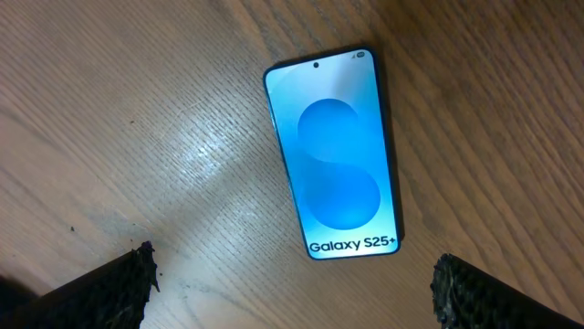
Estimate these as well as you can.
1. Which way and how far, horizontally and vertically, to line the fingers up with the phone at pixel column 321, row 88?
1. right: 0.7 inches, down: 1.2 inches
2. right: 0.7 inches, up: 1.2 inches
2. right: 0.7 inches, up: 1.2 inches
2. Compute the depth of the phone at pixel column 321, row 88 in camera coordinates.
1. 32.4 inches
2. 15.9 inches
3. 3.8 inches
4. 7.8 inches
4. 7.8 inches
